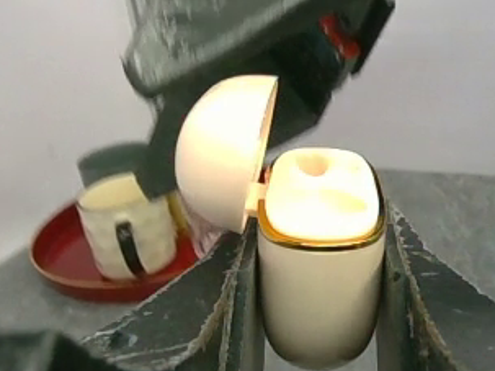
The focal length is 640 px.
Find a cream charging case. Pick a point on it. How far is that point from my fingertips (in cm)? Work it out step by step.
Where the fingertips would meet: at (327, 220), depth ≈ 14.9 cm
Cream charging case: at (319, 210), depth ≈ 10.4 cm
Ahead = object depth - fingertip depth = 10.4 - 14.9 = -4.5 cm
Right of the fingertips ≈ -0.1 cm
Down from the fingertips ≈ -0.7 cm
Total distance = sqrt(ahead^2 + right^2 + down^2) = sqrt((-4.5)^2 + (-0.1)^2 + (-0.7)^2) = 4.6 cm
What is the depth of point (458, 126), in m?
0.828
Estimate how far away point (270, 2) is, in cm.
18.4
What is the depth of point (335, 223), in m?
0.103
